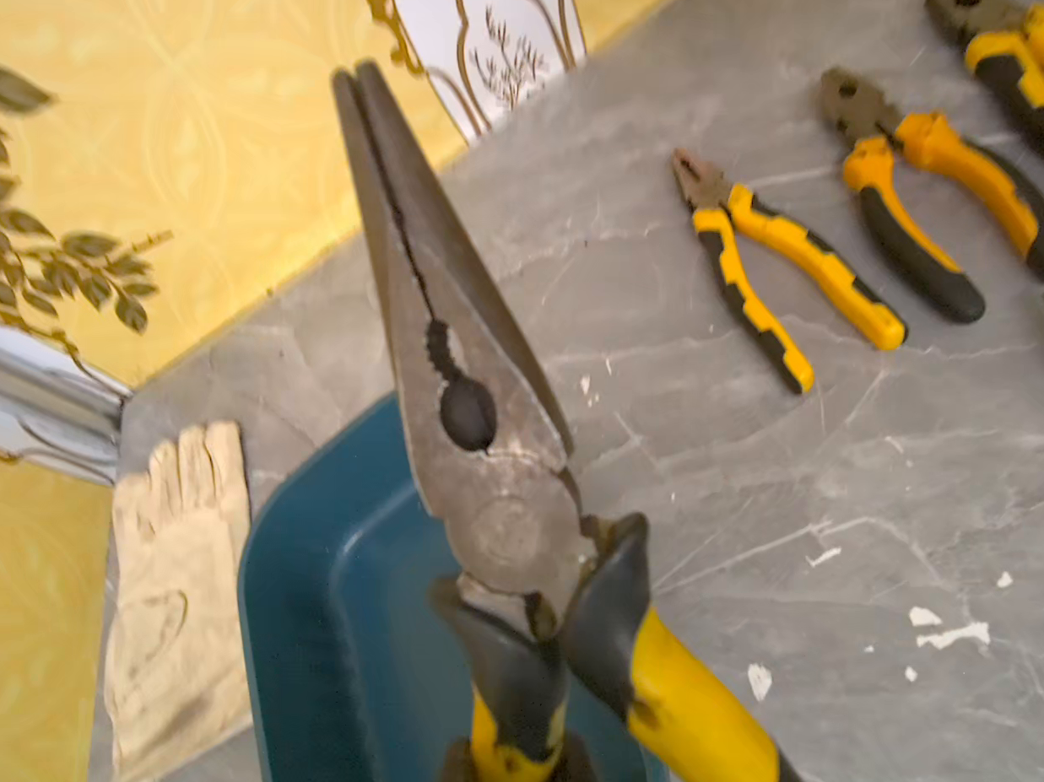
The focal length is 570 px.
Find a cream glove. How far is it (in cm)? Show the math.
Position in the image: (173, 663)
Endpoints: (175, 443), (178, 766)
Size in the image = sqrt((178 - 175)^2 + (766 - 443)^2) = 323 px
Actual size ≈ 24.1 cm
Depth = focal length * actual size / size in the image = 570 * 24.1 / 323 = 42.5 cm
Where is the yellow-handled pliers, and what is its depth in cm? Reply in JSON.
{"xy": [1012, 37], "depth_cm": 27.7}
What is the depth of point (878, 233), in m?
0.276
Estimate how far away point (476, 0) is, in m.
0.430
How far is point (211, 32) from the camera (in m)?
0.399
